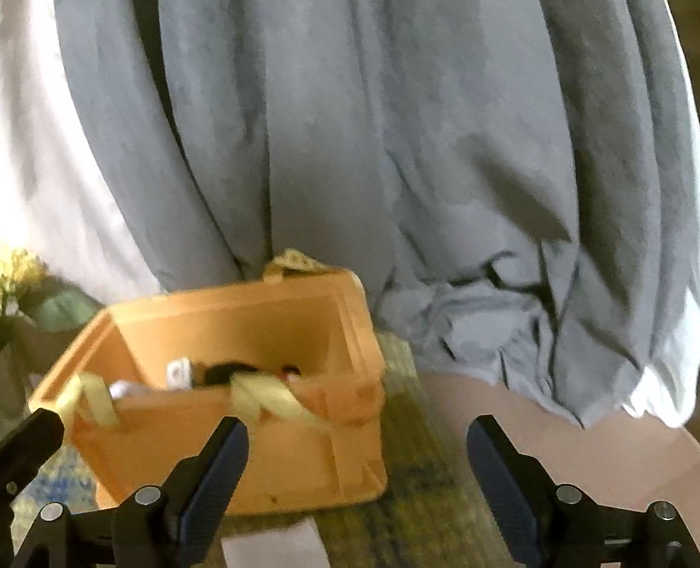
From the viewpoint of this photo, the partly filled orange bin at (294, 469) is twenty-six centimetres away.
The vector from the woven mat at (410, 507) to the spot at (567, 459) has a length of seventeen centimetres.
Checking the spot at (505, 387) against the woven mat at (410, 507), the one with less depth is the woven mat at (410, 507).
